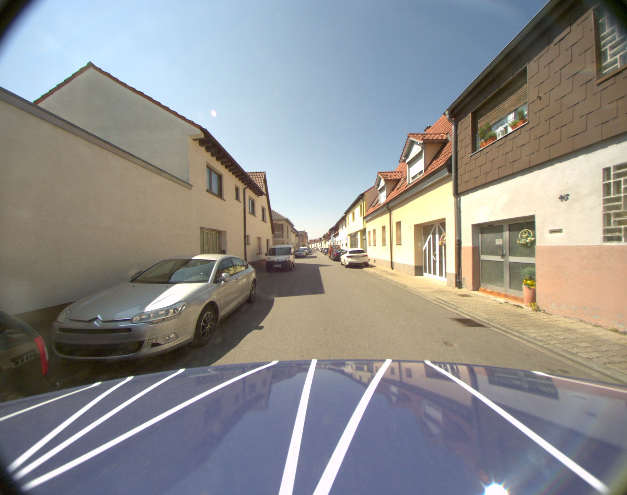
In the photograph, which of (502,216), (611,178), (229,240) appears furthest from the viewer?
(229,240)

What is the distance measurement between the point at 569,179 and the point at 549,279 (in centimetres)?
196

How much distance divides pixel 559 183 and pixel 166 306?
24.0 ft

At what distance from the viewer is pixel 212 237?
406 inches

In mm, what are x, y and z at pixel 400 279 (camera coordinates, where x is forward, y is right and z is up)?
(10970, 4261, -1452)

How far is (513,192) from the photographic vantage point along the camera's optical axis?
5253 millimetres

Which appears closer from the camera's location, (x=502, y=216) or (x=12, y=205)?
(x=12, y=205)

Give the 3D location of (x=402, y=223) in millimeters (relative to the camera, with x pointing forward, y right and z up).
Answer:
(11810, 4718, 1428)

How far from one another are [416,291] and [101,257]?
29.9 feet

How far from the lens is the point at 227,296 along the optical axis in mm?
4588

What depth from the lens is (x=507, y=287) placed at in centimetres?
573

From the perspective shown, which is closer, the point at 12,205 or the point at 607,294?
the point at 12,205

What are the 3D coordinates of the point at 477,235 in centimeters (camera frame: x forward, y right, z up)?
(668, 493, 44)

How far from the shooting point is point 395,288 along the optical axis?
360 inches

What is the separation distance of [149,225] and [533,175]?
9.44 metres

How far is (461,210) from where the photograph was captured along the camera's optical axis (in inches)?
281

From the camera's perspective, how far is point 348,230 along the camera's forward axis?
32.2m

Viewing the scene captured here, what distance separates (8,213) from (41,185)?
2.19 ft

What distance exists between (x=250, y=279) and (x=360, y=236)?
19.0 m

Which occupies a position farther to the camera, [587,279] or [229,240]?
[229,240]

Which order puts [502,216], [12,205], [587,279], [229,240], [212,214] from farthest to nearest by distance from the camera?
[229,240], [212,214], [502,216], [587,279], [12,205]

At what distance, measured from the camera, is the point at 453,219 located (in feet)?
24.4

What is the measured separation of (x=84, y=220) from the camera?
437 cm
